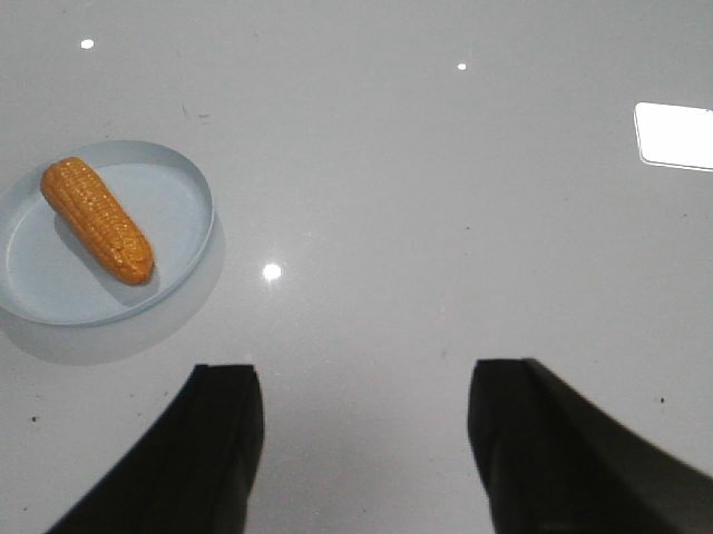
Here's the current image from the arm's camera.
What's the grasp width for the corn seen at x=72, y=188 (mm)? The corn seen at x=72, y=188: about 39 mm.
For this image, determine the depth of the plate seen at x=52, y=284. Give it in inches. About 17.1 in from the camera.
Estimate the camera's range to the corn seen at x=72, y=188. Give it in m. Estimated at 0.434 m.
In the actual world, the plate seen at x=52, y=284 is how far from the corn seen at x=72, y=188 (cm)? The distance is about 7.7 cm.
